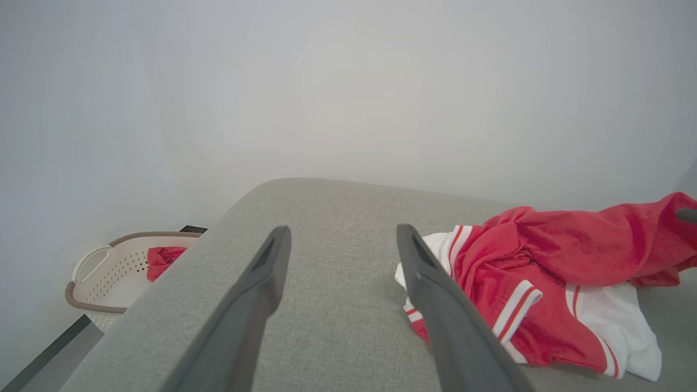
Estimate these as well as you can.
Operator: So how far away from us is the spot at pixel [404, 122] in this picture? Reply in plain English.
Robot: Looking through the camera, the spot at pixel [404, 122] is about 634 mm away.
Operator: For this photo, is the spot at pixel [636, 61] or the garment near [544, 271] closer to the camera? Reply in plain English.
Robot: In the comparison between the spot at pixel [636, 61] and the garment near [544, 271], the closer to the camera is the garment near [544, 271].
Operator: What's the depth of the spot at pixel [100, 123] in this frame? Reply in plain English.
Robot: In this image, the depth of the spot at pixel [100, 123] is roughly 588 mm.
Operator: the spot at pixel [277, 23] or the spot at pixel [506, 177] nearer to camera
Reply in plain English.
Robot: Between the spot at pixel [277, 23] and the spot at pixel [506, 177], the one that comes first in depth is the spot at pixel [277, 23].
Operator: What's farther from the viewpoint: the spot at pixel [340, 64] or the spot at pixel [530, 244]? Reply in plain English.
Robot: Given the spot at pixel [340, 64] and the spot at pixel [530, 244], the farther one from the lens is the spot at pixel [340, 64].
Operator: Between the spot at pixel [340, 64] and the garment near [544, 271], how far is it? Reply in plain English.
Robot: Between the garment near [544, 271] and the spot at pixel [340, 64], the distance is 531 mm.
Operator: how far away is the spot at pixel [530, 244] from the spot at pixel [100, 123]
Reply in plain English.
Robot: The segment joining the spot at pixel [100, 123] and the spot at pixel [530, 244] has a length of 841 mm.
